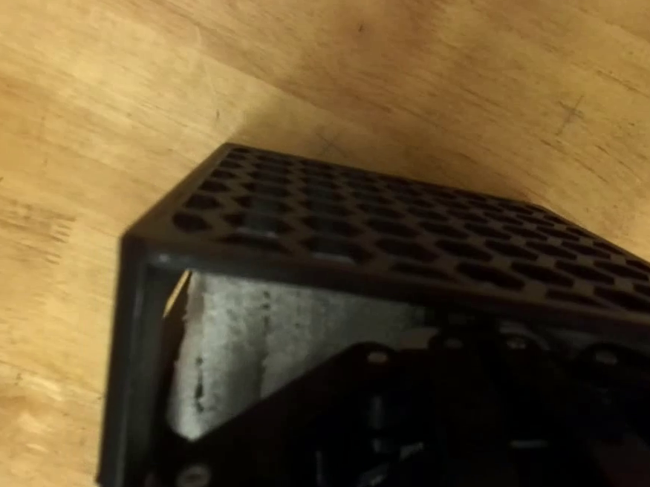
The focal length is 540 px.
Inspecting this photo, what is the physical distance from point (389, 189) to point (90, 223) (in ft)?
0.40

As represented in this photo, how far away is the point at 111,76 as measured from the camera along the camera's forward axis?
0.21 m

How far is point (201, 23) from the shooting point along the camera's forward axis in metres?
0.20

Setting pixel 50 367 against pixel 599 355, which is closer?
pixel 599 355

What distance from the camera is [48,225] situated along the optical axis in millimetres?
222

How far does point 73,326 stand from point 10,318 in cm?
2.5

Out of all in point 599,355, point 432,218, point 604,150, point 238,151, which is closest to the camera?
point 599,355

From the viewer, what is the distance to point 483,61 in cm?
21.1

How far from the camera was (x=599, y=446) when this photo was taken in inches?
3.13

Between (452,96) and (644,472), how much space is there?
16.7 centimetres

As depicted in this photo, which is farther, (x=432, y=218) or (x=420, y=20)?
(x=420, y=20)

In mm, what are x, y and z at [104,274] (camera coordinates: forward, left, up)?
(229, 90, -13)

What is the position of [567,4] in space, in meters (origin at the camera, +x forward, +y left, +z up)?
(0.206, -0.094, 0.092)

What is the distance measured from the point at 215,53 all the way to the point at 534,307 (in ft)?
0.50

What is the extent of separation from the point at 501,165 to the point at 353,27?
0.08 meters

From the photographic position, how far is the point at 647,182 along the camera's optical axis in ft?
0.75

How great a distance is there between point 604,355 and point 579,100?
0.14 m

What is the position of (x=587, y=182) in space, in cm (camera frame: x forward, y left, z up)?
(22.7, -11.2, 2.6)

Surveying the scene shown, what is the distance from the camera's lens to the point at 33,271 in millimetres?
228

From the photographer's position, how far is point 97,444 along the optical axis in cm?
25.3

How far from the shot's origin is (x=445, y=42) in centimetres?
20.8

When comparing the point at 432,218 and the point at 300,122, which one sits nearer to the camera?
the point at 432,218

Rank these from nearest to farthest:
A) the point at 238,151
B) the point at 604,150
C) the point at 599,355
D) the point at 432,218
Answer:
the point at 599,355 → the point at 432,218 → the point at 238,151 → the point at 604,150
